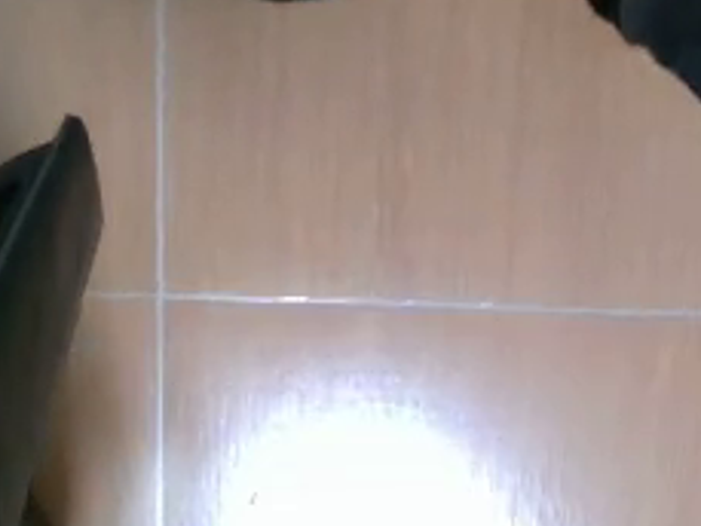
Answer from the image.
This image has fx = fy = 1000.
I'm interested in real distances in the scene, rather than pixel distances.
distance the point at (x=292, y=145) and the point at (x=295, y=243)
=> 6.5 centimetres
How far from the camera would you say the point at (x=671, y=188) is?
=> 64.9 centimetres
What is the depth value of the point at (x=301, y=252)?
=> 66.5 centimetres
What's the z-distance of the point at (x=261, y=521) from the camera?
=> 71.5 centimetres
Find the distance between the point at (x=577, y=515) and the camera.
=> 70.9 centimetres
